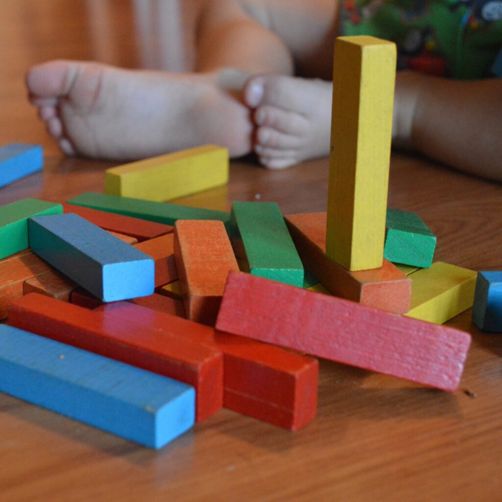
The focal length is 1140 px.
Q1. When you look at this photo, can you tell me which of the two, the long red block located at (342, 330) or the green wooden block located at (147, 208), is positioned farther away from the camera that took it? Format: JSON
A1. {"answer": "green wooden block"}

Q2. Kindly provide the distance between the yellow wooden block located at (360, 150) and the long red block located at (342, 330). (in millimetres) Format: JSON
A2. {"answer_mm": 69}

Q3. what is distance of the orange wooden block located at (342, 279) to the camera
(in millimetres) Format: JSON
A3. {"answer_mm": 432}

